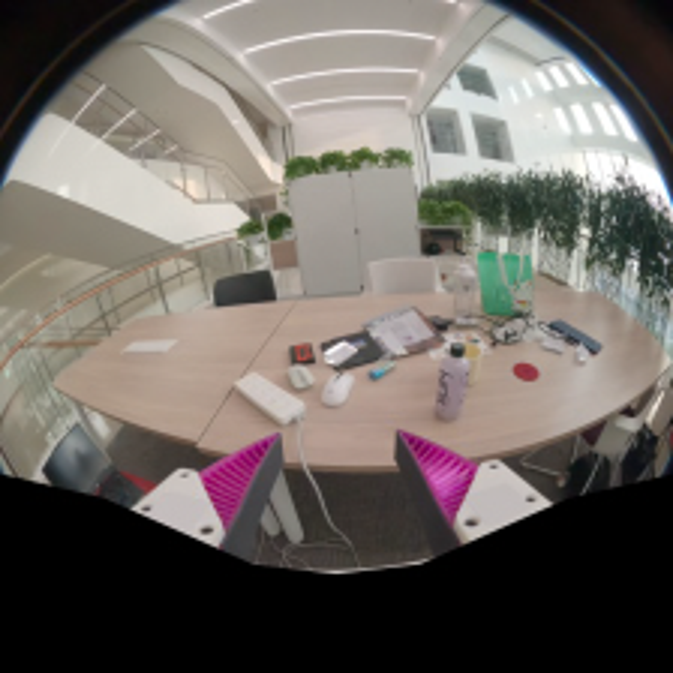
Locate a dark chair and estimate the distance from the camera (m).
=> column 244, row 289, 1.77 meters
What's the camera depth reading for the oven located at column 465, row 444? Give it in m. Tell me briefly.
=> I can't tell, because I don't see any oven.
